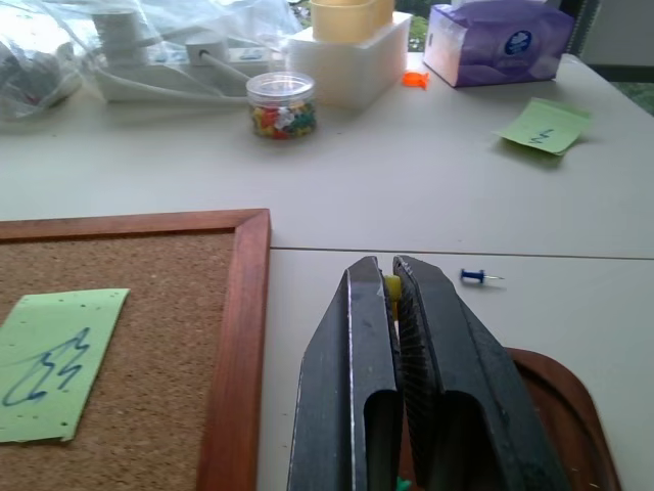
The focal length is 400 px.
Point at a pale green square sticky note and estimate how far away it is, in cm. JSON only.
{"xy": [57, 359], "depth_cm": 17.4}
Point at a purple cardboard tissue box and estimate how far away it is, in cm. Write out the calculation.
Location: (498, 41)
Edge pixels: (425, 43), (567, 43)
Size in pixels = 567 - 425 = 142 px
True size ~ 15.4 cm
Depth = focal length * true size / size in pixels = 400 * 15.4 / 142 = 43.4 cm
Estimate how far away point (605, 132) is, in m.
0.364
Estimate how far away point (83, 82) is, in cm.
44.3
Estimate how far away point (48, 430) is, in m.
0.152
